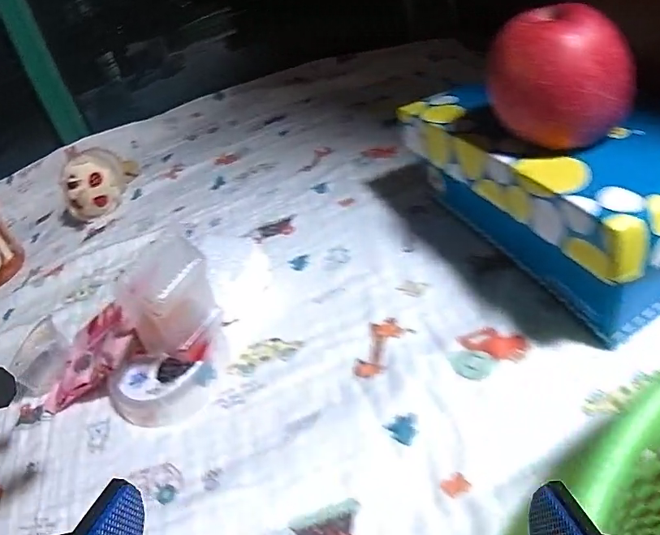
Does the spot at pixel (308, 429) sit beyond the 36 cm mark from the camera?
Nope
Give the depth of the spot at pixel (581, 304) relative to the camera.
It's roughly 25.6 cm from the lens.
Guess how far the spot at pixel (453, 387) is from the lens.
The depth is 25.8 cm.
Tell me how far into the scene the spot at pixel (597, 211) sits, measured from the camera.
Looks like 20.9 cm.
